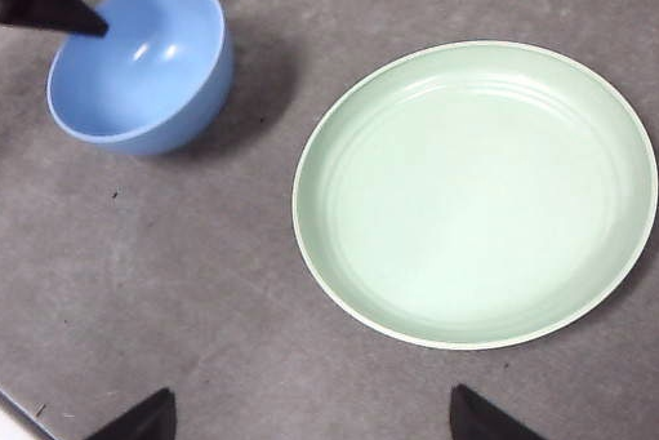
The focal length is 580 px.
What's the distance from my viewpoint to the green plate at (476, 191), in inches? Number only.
13.8

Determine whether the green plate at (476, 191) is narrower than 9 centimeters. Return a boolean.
False

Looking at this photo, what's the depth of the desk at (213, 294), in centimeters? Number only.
37.6

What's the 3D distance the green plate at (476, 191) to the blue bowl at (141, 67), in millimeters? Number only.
282

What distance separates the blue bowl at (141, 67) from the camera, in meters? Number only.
0.461

